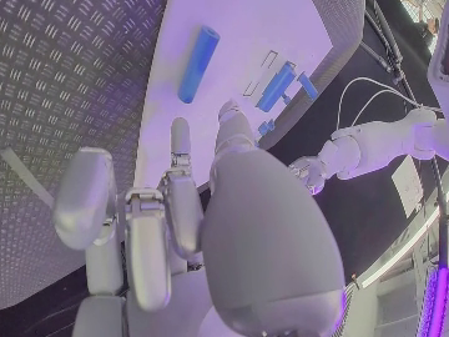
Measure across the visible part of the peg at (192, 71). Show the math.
Actual span ≈ 4.9 cm
Edges: (180, 99), (211, 30)
Span in pixels = √((211 - 180)² + (99 - 30)²) = 76 px
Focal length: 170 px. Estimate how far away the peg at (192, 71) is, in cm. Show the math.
Distance from the camera = focal length · actual span / span in pixels = 170 · 4.9 / 76 = 11.0 cm
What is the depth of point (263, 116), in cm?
32.6
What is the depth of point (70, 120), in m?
0.09
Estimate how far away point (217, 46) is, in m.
0.12
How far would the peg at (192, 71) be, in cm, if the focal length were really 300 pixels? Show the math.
Distance from the camera = focal length · actual span / span in pixels = 300 · 4.9 / 76 = 19.3 cm
